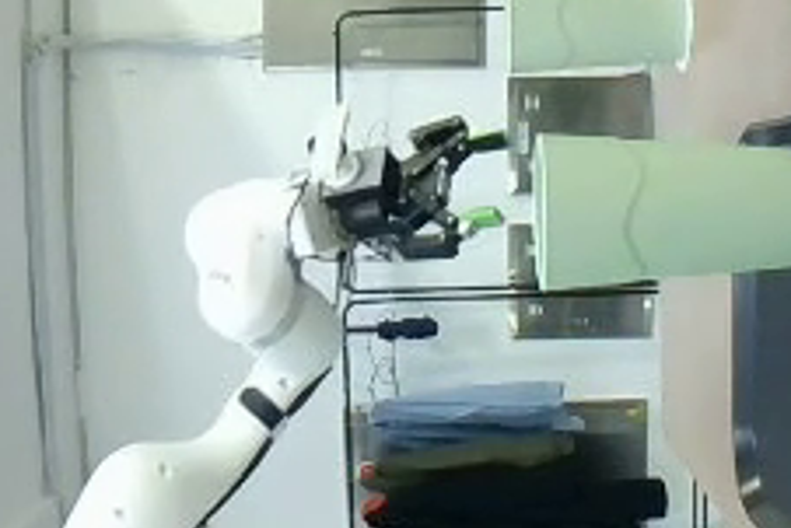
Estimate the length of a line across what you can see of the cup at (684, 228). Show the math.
Real size ≈ 6.9 cm
Opposite edges: (684, 145), (684, 274)
Size in pixels = 274 - 145 = 129 px
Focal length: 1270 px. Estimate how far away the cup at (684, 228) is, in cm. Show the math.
Distance from the camera = focal length · real size / size in pixels = 1270 · 6.9 / 129 = 67.9 cm
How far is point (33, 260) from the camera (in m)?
4.186
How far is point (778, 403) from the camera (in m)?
0.781
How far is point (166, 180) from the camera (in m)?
4.335
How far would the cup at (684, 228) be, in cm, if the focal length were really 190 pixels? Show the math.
Distance from the camera = focal length · real size / size in pixels = 190 · 6.9 / 129 = 10.2 cm
